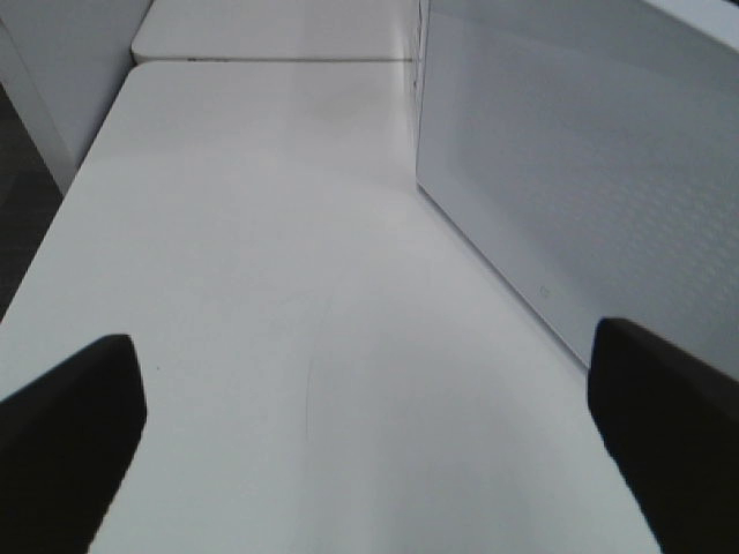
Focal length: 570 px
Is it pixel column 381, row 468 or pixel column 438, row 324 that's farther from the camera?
pixel column 438, row 324
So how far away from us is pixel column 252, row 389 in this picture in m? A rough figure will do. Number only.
0.42
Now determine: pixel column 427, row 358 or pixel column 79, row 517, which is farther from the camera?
pixel column 427, row 358
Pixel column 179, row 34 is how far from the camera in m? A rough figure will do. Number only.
0.76
